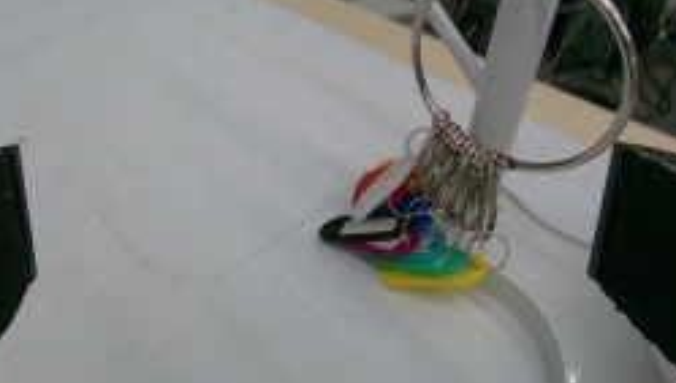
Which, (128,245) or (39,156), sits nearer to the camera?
(128,245)

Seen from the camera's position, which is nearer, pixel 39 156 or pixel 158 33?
pixel 39 156

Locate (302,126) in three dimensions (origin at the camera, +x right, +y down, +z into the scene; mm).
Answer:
(-23, -41, 367)

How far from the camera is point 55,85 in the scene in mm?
382

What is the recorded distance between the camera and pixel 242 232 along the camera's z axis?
29.7cm

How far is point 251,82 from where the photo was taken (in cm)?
40.0

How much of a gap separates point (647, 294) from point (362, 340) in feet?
0.586

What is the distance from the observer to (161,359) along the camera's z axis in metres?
0.239

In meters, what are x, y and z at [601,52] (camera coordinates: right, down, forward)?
(0.733, -0.396, 1.767)

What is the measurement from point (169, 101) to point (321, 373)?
8.33 inches

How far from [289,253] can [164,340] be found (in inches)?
2.89

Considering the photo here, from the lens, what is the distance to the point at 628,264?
0.095 m

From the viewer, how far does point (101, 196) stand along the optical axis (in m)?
0.306

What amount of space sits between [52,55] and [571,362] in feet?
1.255

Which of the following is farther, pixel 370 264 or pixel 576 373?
pixel 370 264

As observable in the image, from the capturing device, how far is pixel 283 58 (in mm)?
425

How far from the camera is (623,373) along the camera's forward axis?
247 millimetres

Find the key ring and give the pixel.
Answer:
[525,63]
